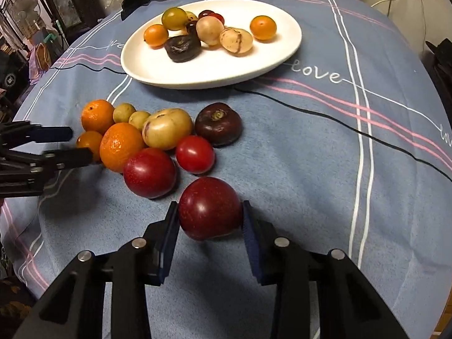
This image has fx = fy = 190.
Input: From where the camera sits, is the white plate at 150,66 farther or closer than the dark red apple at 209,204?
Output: farther
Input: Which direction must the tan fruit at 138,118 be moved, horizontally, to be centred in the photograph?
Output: right
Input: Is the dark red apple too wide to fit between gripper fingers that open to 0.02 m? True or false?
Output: true
